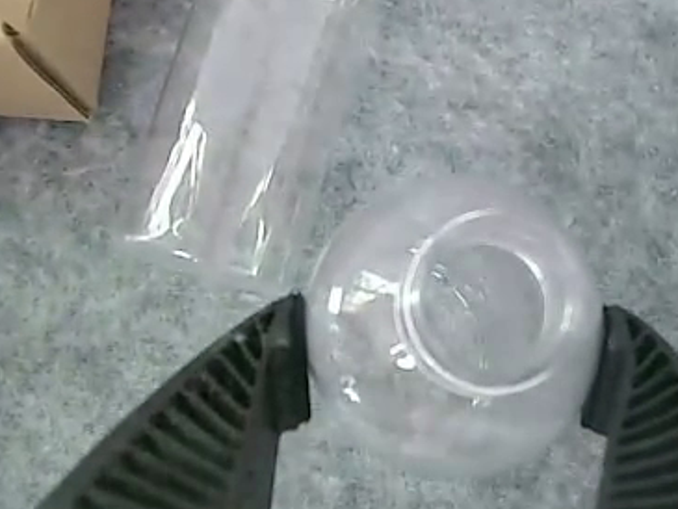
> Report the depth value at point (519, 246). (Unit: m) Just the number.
0.125
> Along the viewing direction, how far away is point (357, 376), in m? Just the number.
0.127
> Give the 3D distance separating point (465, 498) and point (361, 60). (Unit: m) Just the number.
0.115
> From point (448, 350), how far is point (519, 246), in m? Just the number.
0.019
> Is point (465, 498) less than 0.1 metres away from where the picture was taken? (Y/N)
N.
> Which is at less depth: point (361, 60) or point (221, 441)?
point (221, 441)
